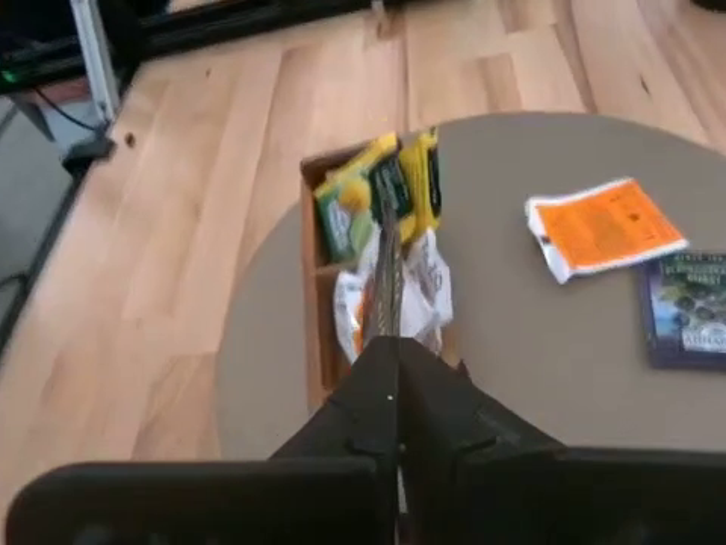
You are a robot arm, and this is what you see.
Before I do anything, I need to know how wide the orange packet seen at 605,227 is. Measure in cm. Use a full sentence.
Width-wise, the orange packet seen at 605,227 comes in at 7.9 cm.
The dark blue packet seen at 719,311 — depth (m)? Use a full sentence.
Measured from the camera, the dark blue packet seen at 719,311 is 0.263 m away.
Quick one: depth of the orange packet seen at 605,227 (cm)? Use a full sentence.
The distance between the lens and the orange packet seen at 605,227 is 30.9 cm.
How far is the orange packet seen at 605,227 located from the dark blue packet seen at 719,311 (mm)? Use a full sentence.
The vector from the orange packet seen at 605,227 to the dark blue packet seen at 719,311 has a length of 77 mm.
